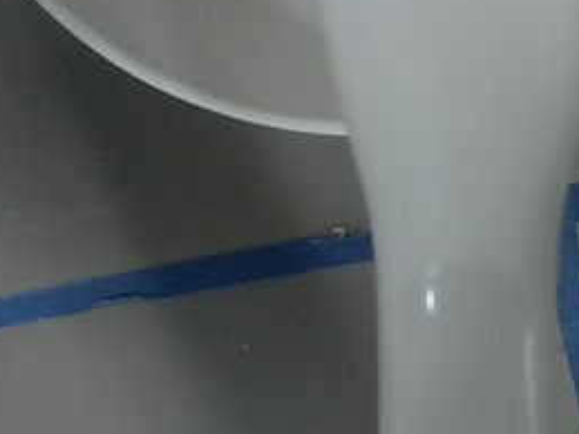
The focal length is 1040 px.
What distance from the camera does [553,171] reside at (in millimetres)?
124

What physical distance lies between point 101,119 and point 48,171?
2.6 centimetres

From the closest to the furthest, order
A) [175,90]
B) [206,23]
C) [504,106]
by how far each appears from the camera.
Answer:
1. [504,106]
2. [175,90]
3. [206,23]

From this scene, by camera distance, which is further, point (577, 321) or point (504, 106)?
point (577, 321)

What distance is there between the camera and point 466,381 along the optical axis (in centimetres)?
12.3

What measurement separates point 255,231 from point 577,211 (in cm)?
8.8

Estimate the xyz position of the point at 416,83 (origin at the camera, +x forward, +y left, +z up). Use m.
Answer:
(0.122, -0.015, 0.016)

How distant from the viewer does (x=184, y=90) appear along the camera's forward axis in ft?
0.69

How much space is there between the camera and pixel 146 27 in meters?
0.22

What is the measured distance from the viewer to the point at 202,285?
29.7 centimetres

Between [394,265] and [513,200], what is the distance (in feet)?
0.06

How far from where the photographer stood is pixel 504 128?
121mm

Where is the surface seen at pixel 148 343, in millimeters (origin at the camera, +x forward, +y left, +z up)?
(310, 41, -37)

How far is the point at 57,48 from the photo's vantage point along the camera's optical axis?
11.54 inches

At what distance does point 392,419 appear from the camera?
0.13 m

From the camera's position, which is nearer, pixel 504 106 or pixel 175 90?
pixel 504 106

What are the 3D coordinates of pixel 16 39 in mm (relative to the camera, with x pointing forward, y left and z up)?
(298, 75, 49)

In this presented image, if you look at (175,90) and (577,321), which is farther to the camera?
(577,321)

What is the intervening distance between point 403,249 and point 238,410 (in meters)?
0.19

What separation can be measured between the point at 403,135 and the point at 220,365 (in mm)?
189

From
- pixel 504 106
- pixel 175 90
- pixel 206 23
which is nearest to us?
pixel 504 106

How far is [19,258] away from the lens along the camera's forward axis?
321 mm

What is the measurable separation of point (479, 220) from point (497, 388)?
20 millimetres
